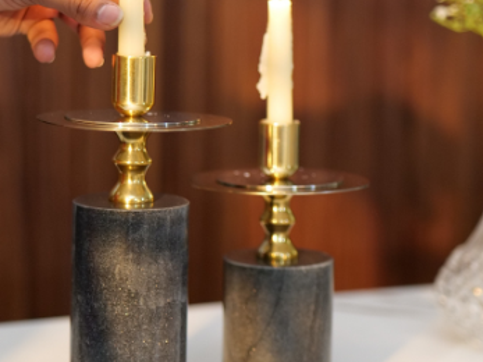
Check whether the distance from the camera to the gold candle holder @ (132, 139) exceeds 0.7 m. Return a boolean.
True
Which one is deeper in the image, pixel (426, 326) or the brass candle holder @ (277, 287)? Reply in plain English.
For the brass candle holder @ (277, 287) versus pixel (426, 326), the deeper object is pixel (426, 326).
